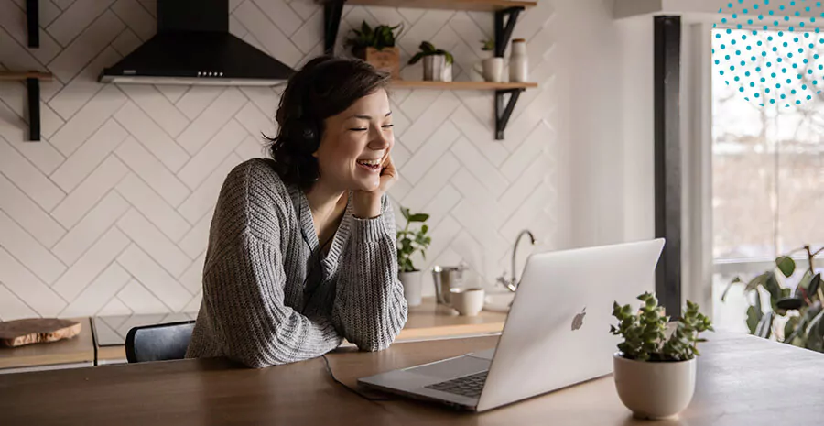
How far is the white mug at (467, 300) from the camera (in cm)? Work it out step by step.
Endpoints: (450, 301), (484, 301)
True size ≈ 12.1 cm
Apparent size = 484 − 450 = 34 px
Focal length ≈ 860 px
Distance from the camera = focal length × true size ÷ apparent size = 860 × 12.1 ÷ 34 = 306.1 cm
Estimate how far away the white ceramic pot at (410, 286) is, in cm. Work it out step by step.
Endpoints: (410, 271), (411, 307)
True size ≈ 13.4 cm
Apparent size = √((411 − 410)² + (307 − 271)²) = 36 px
Distance from the camera = focal length × true size ÷ apparent size = 860 × 13.4 ÷ 36 = 320.1 cm
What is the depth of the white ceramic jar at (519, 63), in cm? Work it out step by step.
Endpoints: (518, 38), (518, 82)
True size ≈ 17.3 cm
Apparent size = 82 − 38 = 44 px
Distance from the camera = focal length × true size ÷ apparent size = 860 × 17.3 ÷ 44 = 338.1 cm
